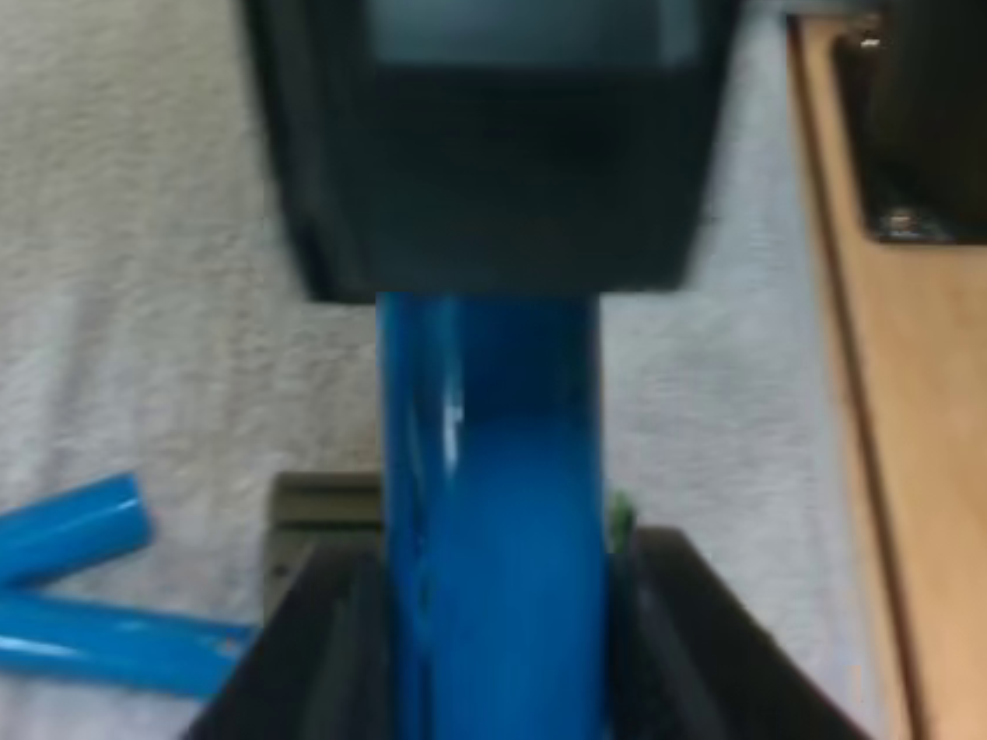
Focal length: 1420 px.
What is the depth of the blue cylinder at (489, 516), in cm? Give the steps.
Real size ~ 1.5 cm
Edge pixels: (385, 520), (604, 513)
Apparent size = sqrt((604 - 385)**2 + (520 - 513)**2) = 219 px
Distance = focal length * real size / apparent size = 1420 * 1.5 / 219 = 9.7 cm
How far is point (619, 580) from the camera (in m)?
0.095
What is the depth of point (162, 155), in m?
0.433
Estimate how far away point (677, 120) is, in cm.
7.9
